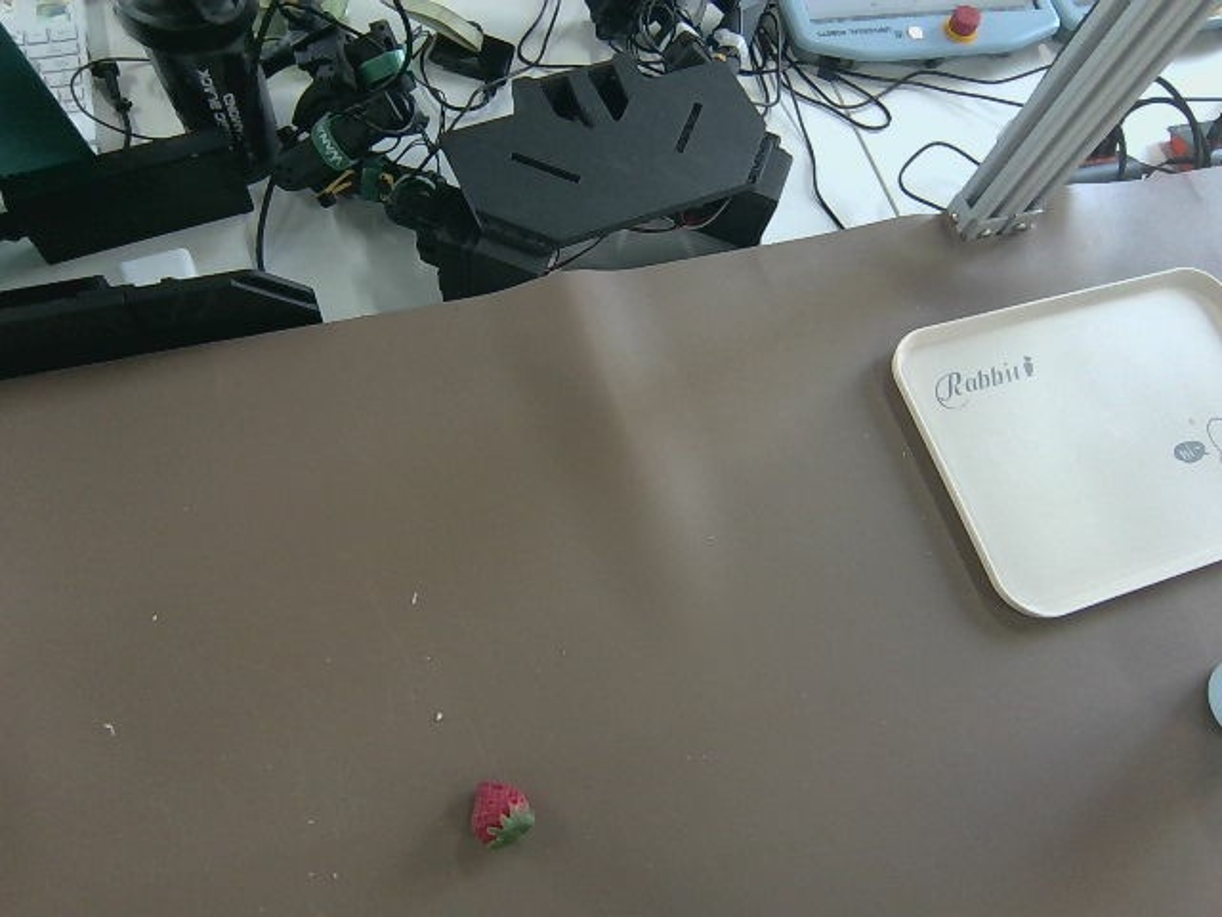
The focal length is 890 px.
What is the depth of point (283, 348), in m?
0.590
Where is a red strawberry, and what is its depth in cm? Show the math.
Pixel: (503, 816)
Opposite edges: (472, 814), (533, 814)
Size in pixels = 533 − 472 = 61 px
Actual size ≈ 3.3 cm
Depth = focal length × actual size / size in pixels = 890 × 3.3 / 61 = 48.1 cm
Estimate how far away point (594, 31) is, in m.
0.886
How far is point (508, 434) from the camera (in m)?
0.587
